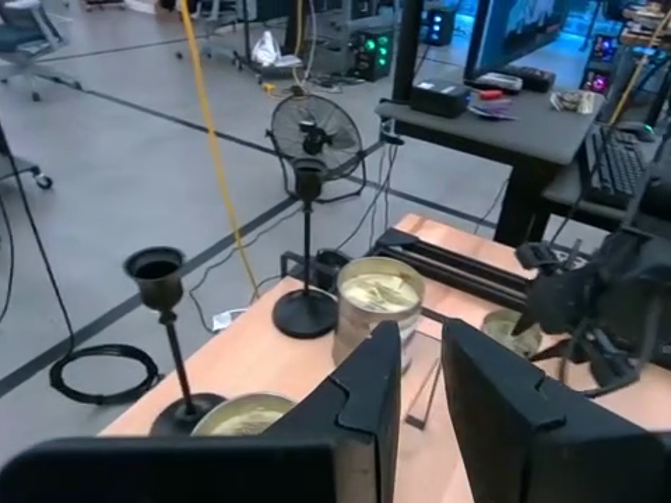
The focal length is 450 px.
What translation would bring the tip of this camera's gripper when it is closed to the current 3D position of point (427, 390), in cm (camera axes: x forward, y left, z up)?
(47.2, -10.0, -16.1)

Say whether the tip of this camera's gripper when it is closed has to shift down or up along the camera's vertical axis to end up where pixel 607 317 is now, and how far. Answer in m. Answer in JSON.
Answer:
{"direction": "down", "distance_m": 0.038}

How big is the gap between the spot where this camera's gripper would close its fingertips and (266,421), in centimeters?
20.4

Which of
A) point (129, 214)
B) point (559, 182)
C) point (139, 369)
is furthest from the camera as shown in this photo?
point (129, 214)

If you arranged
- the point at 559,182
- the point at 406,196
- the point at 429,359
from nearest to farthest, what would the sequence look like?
the point at 429,359
the point at 559,182
the point at 406,196

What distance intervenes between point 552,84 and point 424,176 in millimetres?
1660

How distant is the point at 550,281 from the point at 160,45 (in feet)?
19.695

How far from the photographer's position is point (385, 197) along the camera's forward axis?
2749 mm

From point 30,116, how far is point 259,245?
2420mm

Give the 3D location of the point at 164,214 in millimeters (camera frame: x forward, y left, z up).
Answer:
(2507, 909, 197)

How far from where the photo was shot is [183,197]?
2666 mm

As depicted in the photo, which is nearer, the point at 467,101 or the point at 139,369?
the point at 467,101

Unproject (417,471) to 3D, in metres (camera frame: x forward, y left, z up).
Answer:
(0.490, -0.091, -0.244)

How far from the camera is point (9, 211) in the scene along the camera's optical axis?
2428mm

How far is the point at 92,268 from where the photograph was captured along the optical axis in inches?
82.25

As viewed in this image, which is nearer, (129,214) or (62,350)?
(62,350)

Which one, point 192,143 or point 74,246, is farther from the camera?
point 192,143

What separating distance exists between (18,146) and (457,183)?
286.8 centimetres

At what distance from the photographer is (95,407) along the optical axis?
1502mm

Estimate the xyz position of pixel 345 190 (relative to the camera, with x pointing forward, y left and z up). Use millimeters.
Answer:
(2825, -71, 377)

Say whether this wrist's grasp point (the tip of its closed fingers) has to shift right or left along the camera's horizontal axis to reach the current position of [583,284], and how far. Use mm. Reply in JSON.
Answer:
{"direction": "right", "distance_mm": 216}

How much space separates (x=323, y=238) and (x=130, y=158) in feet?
4.956

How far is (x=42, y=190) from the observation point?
2650 millimetres

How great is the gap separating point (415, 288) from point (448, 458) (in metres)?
0.238

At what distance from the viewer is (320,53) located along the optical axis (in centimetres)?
489.1

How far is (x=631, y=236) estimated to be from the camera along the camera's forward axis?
376mm

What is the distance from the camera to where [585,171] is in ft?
3.152
